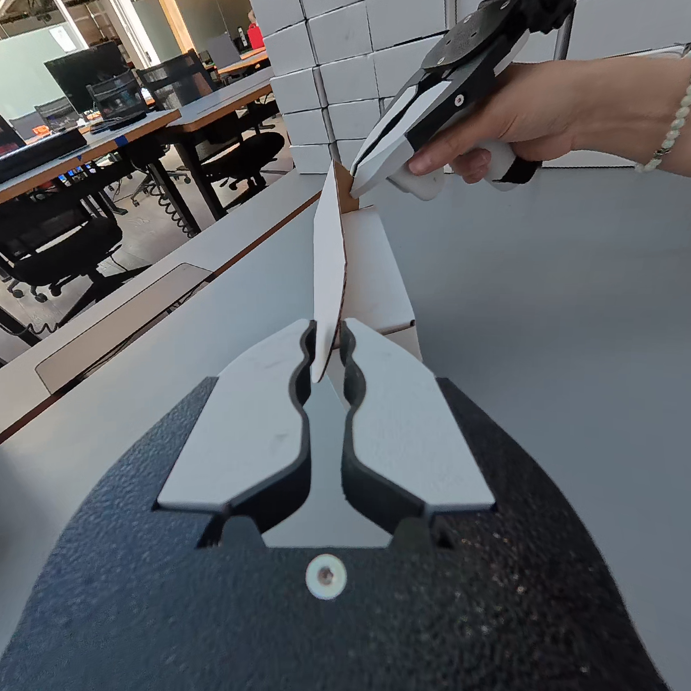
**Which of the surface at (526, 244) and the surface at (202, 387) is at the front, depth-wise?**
the surface at (202, 387)

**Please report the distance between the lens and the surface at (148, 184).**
367.2 cm

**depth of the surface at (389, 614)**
4.5 cm

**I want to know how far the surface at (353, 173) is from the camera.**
26.3 cm

